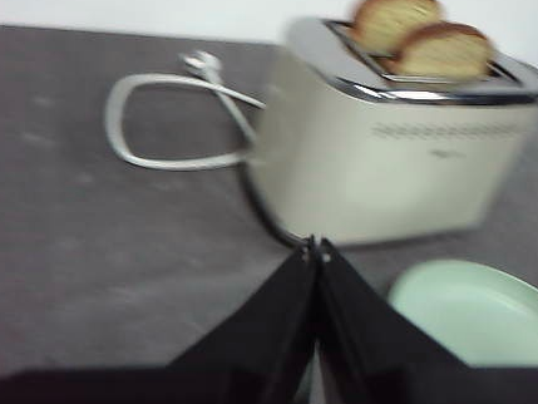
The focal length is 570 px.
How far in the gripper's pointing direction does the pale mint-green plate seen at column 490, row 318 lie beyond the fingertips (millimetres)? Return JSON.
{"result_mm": 307}
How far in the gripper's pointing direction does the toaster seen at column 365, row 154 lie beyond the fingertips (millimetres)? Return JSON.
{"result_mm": 311}
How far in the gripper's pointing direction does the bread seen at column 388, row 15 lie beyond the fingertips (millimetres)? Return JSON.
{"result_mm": 413}
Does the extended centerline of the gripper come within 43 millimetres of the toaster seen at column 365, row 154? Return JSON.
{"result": false}
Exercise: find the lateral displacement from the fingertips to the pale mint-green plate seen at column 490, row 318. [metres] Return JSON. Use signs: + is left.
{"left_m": -0.157}
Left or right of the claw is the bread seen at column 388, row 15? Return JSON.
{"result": "right"}
